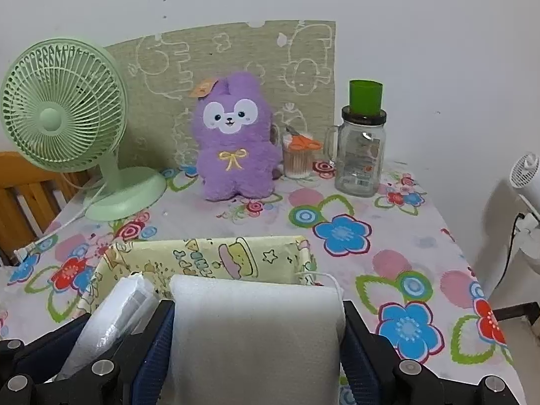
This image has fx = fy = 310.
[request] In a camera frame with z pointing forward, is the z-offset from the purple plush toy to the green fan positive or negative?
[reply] negative
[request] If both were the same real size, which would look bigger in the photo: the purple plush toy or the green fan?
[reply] the green fan
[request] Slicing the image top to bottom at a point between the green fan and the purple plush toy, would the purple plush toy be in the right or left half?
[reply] right
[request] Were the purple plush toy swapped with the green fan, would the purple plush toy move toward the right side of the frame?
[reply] no
